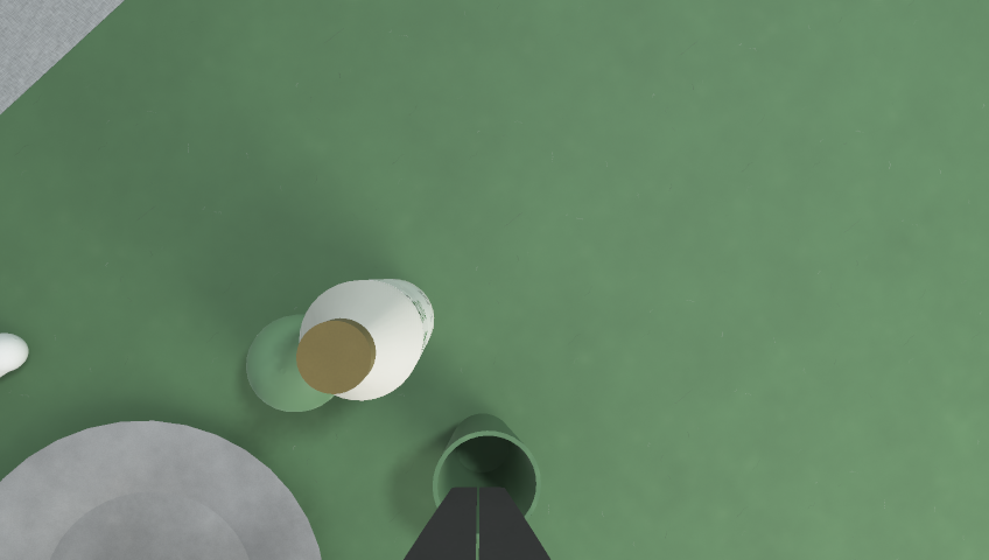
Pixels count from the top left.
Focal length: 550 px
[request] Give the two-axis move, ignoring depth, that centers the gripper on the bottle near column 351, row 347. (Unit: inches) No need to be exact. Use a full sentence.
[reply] In the wrist camera view, aligning the jaws with the bottle near column 351, row 347 takes a move of 2 inches left and 0 inches up.
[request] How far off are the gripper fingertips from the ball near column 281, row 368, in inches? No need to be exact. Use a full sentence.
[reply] The gap between the jaw tips and the ball near column 281, row 368 is about 9 inches.
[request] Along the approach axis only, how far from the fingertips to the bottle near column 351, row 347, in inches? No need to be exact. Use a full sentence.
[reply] The along-axis distance from the fingertips to the bottle near column 351, row 347 works out to 3 inches.
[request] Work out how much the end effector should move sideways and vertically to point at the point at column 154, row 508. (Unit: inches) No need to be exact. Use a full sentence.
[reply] The horizontal and vertical correction to target the point at column 154, row 508 is 10 inches left and 7 inches down.
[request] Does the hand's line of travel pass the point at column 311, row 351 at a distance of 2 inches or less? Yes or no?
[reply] No
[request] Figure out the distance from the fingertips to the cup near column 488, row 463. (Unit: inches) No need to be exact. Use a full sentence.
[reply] The distance separating the cup near column 488, row 463 from the fingertips is 11 inches.
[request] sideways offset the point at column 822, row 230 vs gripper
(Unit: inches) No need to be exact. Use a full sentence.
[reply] Compared with the fingertips, the point at column 822, row 230 sits off to the side by 11 inches right.
